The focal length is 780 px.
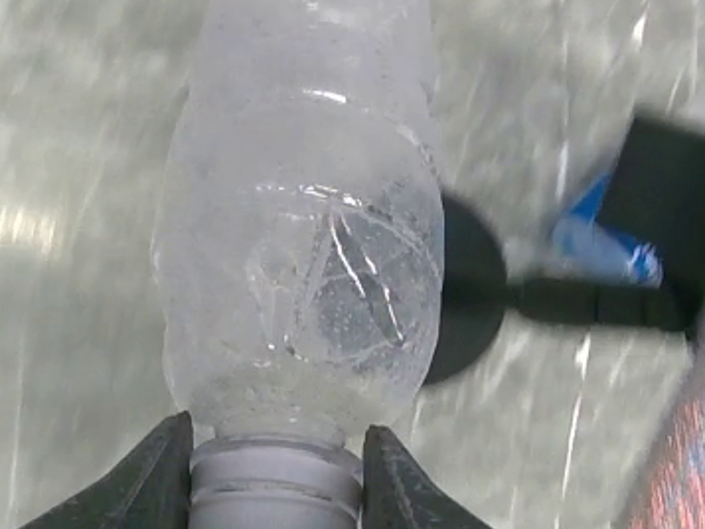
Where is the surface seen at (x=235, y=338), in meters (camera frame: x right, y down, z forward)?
(-0.022, 0.014, 0.144)

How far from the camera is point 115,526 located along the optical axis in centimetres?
8.7

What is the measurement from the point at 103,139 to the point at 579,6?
0.282 m

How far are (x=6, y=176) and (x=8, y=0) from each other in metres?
0.075

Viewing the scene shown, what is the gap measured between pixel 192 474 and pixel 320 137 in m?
0.072

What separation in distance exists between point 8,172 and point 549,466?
33.7 cm

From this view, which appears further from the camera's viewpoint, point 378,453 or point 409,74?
point 409,74

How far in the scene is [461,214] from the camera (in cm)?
41.4

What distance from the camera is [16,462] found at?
33.7 cm

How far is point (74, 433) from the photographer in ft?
1.139

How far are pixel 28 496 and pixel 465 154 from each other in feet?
0.929

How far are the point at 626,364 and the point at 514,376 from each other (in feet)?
0.276

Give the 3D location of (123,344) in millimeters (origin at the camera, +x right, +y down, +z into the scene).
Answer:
(-108, 38, 357)

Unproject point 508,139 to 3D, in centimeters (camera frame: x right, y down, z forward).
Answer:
(8.7, -6.9, 44.5)

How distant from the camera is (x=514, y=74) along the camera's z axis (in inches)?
17.59

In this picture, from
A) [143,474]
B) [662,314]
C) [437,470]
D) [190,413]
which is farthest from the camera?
[437,470]

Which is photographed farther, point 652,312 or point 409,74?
point 652,312

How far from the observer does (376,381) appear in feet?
0.487

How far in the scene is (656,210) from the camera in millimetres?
234

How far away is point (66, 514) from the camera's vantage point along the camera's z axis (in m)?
0.091

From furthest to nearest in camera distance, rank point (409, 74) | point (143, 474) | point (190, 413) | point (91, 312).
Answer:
point (91, 312), point (409, 74), point (190, 413), point (143, 474)

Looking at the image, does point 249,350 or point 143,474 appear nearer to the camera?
point 143,474

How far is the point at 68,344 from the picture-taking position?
0.347m
